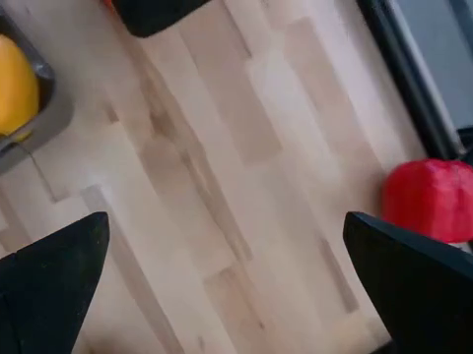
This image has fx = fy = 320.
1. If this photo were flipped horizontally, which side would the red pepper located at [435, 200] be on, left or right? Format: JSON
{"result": "left"}
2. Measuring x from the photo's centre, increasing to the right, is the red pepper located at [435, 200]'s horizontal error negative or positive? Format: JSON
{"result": "positive"}
